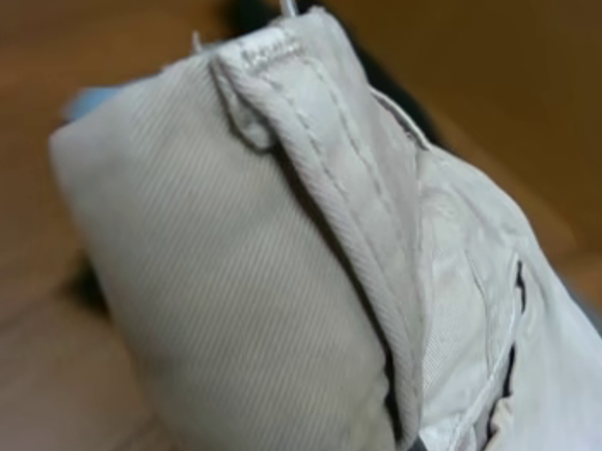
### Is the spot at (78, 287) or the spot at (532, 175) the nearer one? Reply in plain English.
The spot at (78, 287) is in front.

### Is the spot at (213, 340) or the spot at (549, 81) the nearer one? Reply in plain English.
The spot at (213, 340) is in front.

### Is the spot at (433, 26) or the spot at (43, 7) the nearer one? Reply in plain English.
The spot at (43, 7) is in front.

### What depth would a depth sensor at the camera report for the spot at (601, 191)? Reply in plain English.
That's 423 mm.

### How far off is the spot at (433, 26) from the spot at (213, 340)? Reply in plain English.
Close to 430 mm.

